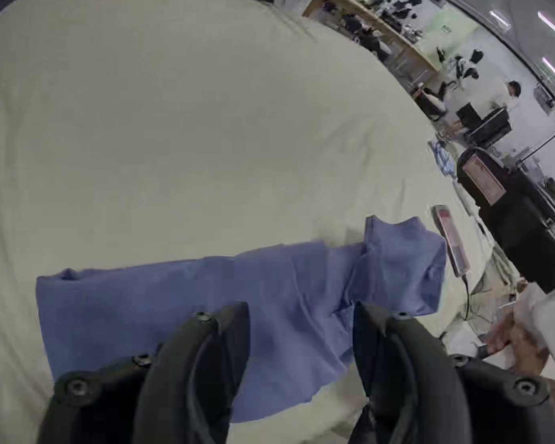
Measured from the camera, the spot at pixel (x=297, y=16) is 65.0 cm away.
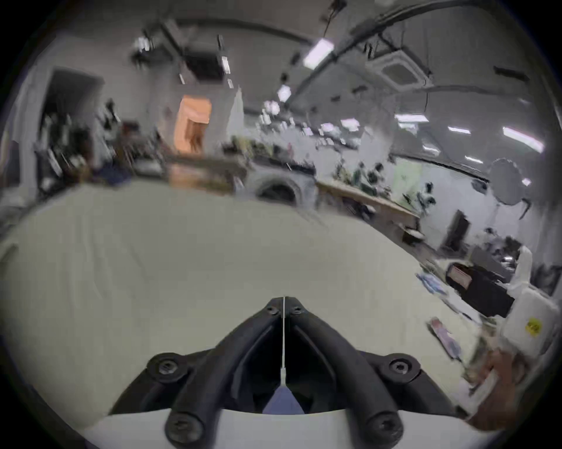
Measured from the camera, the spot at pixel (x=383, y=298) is 40.6 cm away.
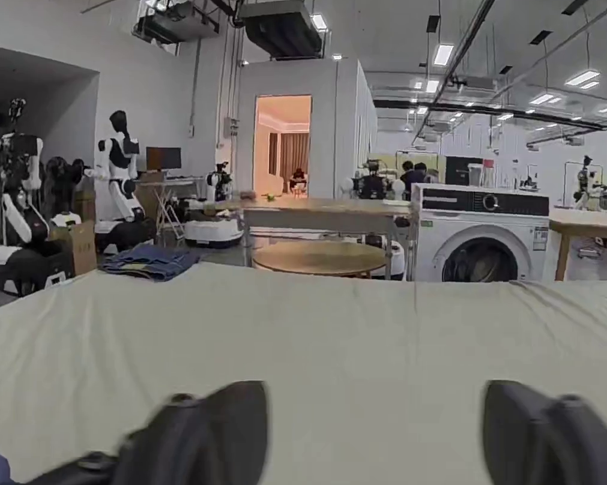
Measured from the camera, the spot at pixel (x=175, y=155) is 543.9 cm away.
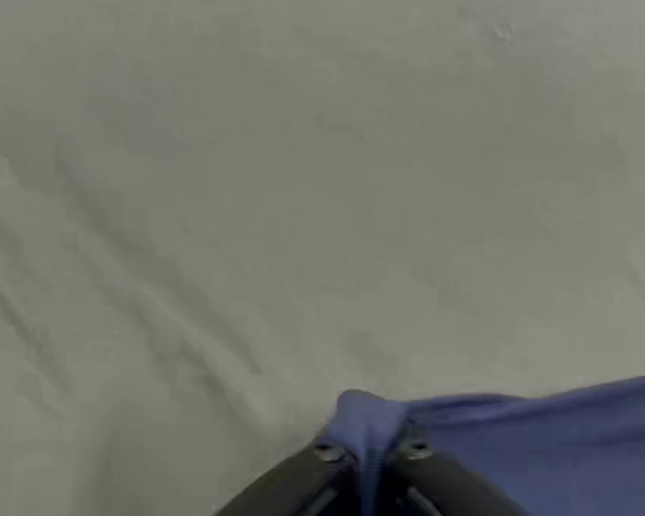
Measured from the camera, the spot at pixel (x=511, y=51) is 29.5 cm away.
